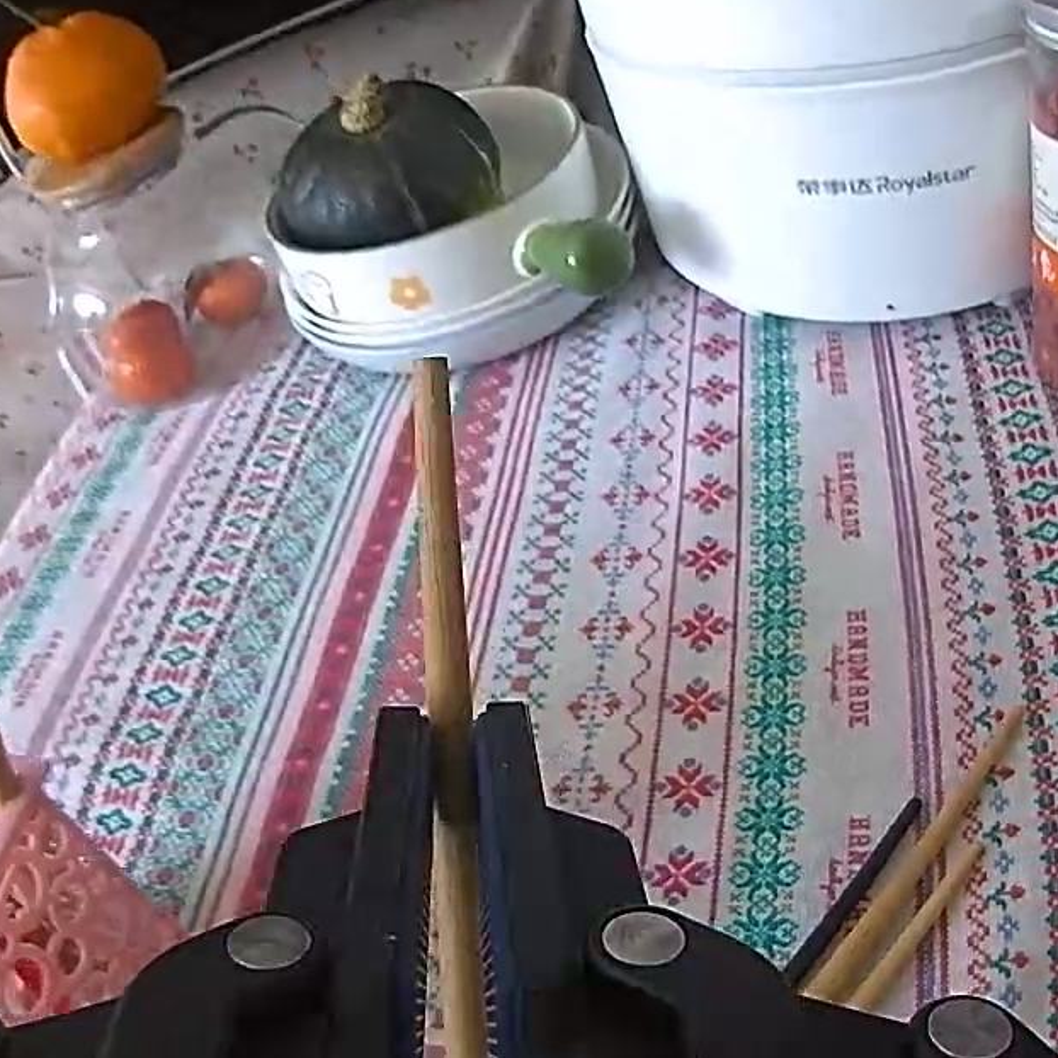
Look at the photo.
Q: Which vertical edge of the frame is the closest one to the pink basket seen at (48, 926), right or left?
A: Left.
Q: If you read the photo like a line of English text, does the white pot seen at (805, 5) come after or before the middle?
A: After.
Q: In normalised coordinates running from -1 at the right edge to +1 at the left edge, is the white pot seen at (805, 5)'s horizontal coordinate positive or negative?
A: Negative.
